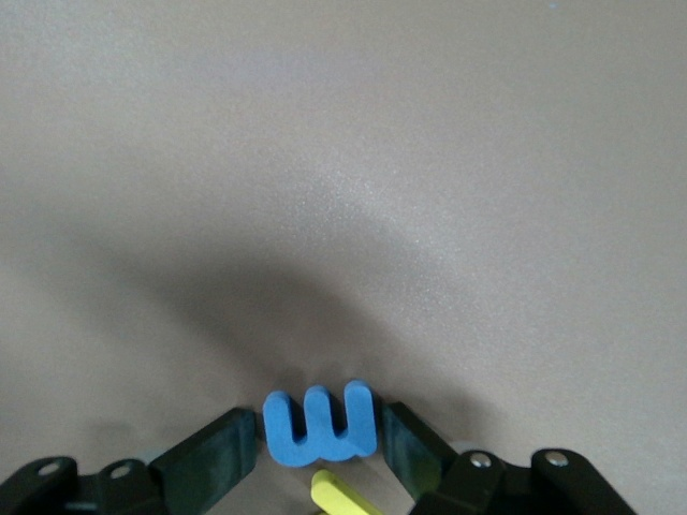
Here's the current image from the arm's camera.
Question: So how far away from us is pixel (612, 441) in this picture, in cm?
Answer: approx. 14.6 centimetres

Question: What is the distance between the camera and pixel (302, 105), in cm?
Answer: approx. 14.0 centimetres

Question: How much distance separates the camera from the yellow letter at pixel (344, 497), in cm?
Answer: approx. 13.2 centimetres

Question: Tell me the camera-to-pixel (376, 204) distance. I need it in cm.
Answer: approx. 14.2 centimetres

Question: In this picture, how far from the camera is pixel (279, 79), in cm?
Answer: approx. 14.0 centimetres

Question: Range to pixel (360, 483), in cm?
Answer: approx. 14.0 centimetres

